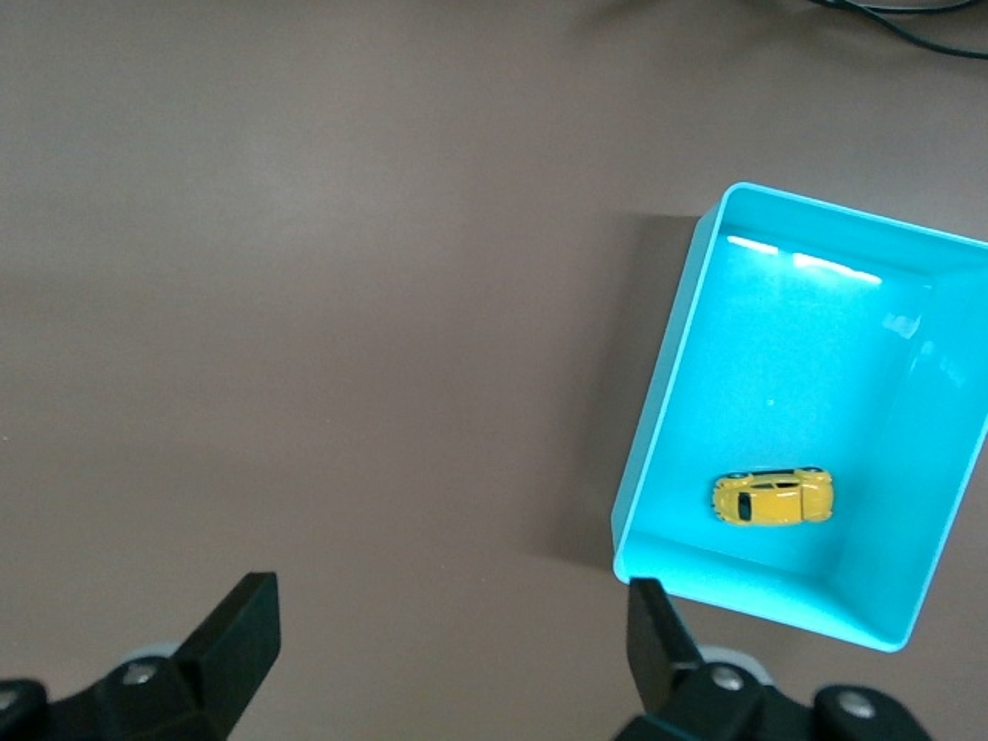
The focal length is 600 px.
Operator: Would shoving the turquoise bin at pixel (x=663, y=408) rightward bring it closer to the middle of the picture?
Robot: No
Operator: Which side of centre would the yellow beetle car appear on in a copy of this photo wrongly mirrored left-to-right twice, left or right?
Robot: Right
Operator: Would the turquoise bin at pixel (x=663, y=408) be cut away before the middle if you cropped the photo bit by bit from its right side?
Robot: Yes
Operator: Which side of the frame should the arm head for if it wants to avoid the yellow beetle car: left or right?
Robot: Left
